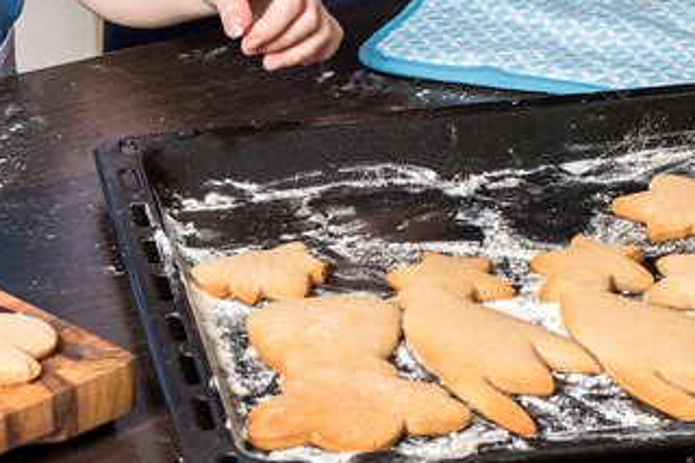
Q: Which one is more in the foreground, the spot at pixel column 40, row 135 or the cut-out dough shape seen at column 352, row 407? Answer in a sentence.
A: Between the spot at pixel column 40, row 135 and the cut-out dough shape seen at column 352, row 407, the one more in the foreground is the cut-out dough shape seen at column 352, row 407.
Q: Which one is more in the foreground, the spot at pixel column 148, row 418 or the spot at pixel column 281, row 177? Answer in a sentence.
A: Between the spot at pixel column 148, row 418 and the spot at pixel column 281, row 177, the one more in the foreground is the spot at pixel column 148, row 418.
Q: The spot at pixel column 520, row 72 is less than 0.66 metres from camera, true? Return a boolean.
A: false
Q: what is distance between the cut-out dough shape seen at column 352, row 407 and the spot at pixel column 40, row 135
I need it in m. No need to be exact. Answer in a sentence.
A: Between the cut-out dough shape seen at column 352, row 407 and the spot at pixel column 40, row 135, the distance is 0.4 metres.
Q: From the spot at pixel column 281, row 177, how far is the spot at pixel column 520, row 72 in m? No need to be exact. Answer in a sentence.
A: The actual distance between the spot at pixel column 281, row 177 and the spot at pixel column 520, row 72 is close to 0.2 metres.
